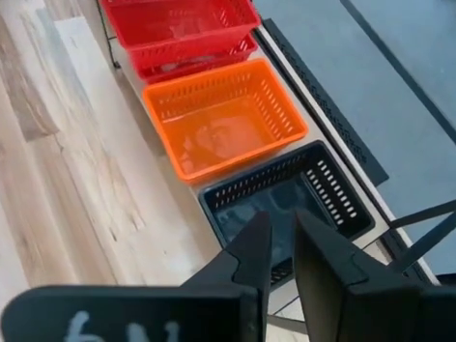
Nudging the red basket at x=157, y=74 so it sits nearer the image's vertical centre line means moving it which way, right or left? Answer: Right.
Should the camera swing left or right to carry the red basket at x=157, y=74 away from the centre of the view? Answer: Right.
